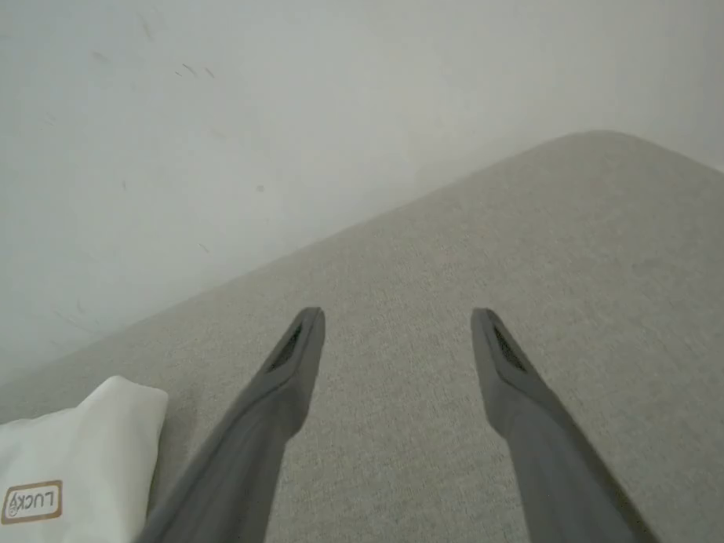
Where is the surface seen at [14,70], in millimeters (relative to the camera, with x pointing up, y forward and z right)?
(222, 439, -383)

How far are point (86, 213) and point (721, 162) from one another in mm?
1057

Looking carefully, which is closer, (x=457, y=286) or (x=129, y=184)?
(x=457, y=286)

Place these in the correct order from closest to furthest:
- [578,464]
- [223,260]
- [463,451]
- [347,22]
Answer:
[578,464] < [463,451] < [347,22] < [223,260]

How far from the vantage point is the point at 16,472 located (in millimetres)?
255

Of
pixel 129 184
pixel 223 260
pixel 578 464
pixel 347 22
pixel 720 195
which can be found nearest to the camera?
pixel 578 464

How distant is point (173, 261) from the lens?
61.8 cm

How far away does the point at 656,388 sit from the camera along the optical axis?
19.8 cm

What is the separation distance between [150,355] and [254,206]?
0.250m

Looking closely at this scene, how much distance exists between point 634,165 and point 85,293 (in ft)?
2.488

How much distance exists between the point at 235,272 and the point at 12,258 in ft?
0.983

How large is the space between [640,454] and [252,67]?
20.39 inches

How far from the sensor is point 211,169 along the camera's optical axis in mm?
538

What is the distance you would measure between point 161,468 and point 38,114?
0.438 m

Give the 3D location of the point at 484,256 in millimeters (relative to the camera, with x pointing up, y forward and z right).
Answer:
(13, 325, 105)

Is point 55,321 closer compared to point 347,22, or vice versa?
point 347,22

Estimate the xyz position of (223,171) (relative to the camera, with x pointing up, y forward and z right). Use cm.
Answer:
(13.6, 54.2, -18.8)

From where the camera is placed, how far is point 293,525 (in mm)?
223

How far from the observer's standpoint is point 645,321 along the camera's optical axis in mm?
227

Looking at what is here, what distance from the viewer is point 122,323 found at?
26.56 inches

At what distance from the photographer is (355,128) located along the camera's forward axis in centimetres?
53.0

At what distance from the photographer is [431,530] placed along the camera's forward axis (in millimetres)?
195

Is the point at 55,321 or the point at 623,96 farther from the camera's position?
the point at 55,321
